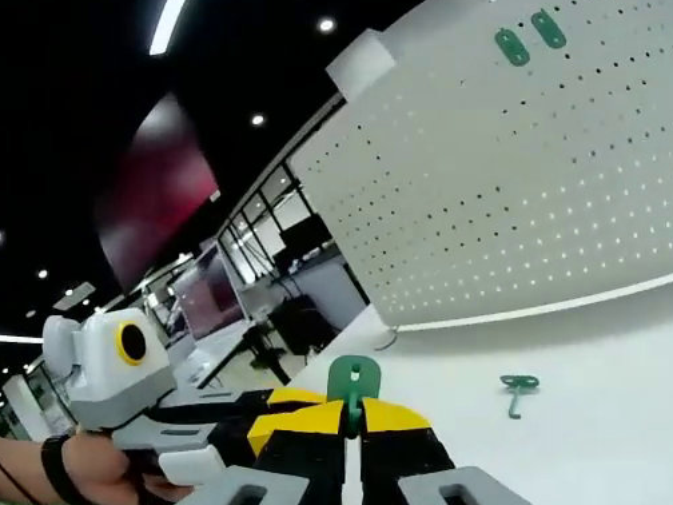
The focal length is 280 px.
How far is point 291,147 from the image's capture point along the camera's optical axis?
4.396m

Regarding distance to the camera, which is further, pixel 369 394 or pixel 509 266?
pixel 509 266

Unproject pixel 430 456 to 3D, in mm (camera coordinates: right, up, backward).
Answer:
(25, -55, -59)

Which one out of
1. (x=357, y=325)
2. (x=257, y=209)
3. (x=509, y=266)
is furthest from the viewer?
(x=257, y=209)

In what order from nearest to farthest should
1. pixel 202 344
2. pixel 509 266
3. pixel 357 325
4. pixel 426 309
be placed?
pixel 509 266 → pixel 426 309 → pixel 357 325 → pixel 202 344

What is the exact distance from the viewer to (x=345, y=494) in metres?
0.210

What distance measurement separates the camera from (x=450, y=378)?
1.001 feet

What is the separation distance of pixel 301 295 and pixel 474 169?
244.8cm

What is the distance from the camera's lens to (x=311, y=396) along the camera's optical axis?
14.2 centimetres

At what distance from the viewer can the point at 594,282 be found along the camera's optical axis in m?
0.235

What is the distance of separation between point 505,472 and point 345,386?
178mm

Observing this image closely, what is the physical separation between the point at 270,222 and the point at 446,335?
5.386 meters

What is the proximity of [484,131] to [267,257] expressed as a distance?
19.034 ft

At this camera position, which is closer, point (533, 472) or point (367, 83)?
point (533, 472)

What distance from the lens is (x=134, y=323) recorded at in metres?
0.139

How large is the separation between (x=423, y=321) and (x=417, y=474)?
429 mm

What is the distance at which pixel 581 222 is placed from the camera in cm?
22.7

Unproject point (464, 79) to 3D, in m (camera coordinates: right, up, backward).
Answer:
(0.138, 0.196, -0.248)

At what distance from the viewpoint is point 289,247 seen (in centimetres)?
295.0

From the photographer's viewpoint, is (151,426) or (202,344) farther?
(202,344)

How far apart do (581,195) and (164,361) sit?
0.411 metres

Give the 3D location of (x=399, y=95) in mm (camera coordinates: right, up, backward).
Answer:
(76, 198, -308)

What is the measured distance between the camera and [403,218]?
392mm
